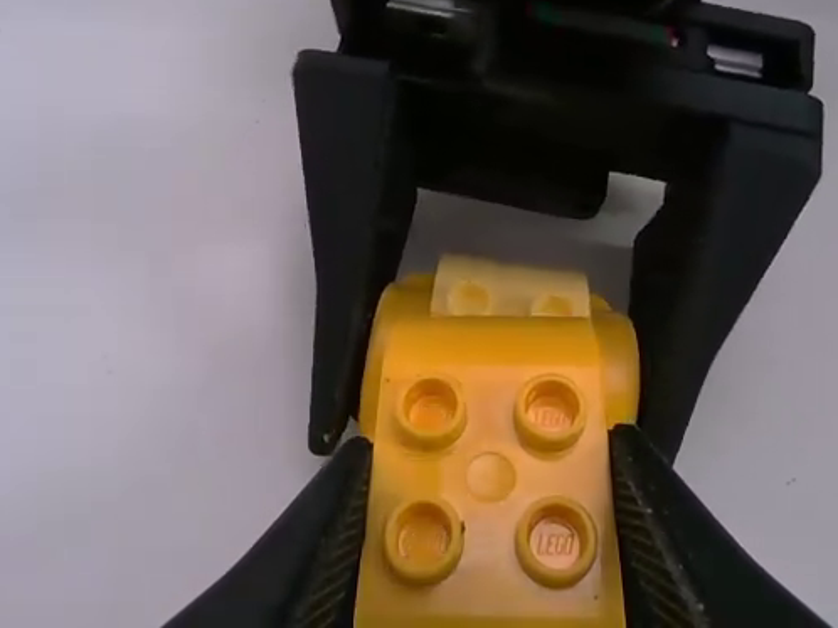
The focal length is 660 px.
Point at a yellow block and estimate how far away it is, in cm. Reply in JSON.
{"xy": [503, 371], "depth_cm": 9.2}
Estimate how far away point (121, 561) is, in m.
0.13
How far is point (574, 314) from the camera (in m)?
0.11
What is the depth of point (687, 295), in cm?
12.4
